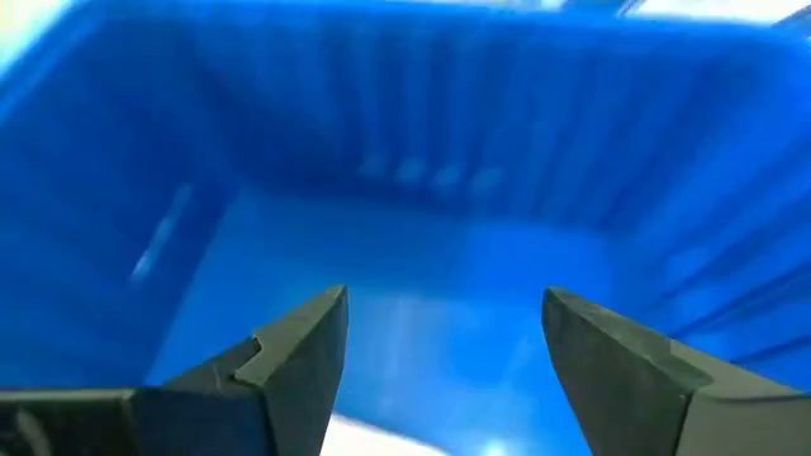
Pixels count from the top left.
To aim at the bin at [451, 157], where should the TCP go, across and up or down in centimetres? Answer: Right 2.2 centimeters, up 0.0 centimeters.
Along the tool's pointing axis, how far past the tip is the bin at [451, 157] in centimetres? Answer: Around 22.5 centimeters.
